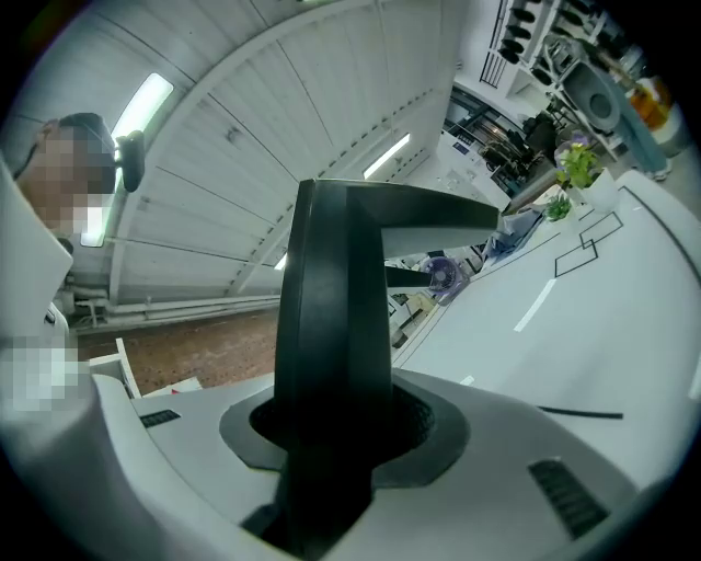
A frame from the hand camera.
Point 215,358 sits 5 ft from the camera.
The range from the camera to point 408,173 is 10 ft.
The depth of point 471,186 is 8 ft.
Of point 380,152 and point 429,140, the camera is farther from point 429,140.
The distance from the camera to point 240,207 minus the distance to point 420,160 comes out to -5 ft.
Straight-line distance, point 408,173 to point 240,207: 10 ft.
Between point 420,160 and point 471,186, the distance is 4 ft.
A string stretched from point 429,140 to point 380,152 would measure 5 ft.
